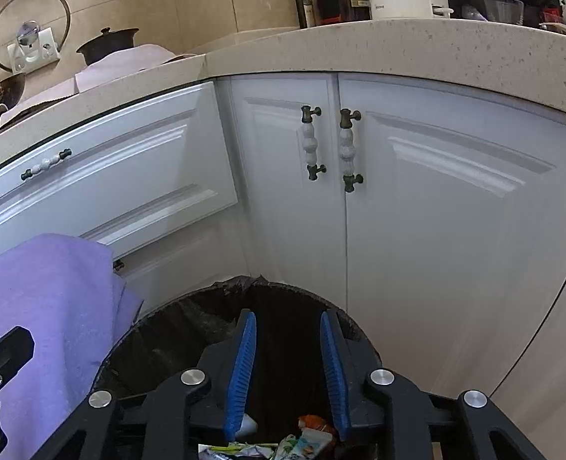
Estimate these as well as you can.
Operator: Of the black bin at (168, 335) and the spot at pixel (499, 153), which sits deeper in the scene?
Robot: The black bin at (168, 335) sits farther back.
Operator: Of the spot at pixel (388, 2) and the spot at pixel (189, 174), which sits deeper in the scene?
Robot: The spot at pixel (189, 174) sits farther back.
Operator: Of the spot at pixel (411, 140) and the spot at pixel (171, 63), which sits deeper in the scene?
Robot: The spot at pixel (171, 63) sits farther back.
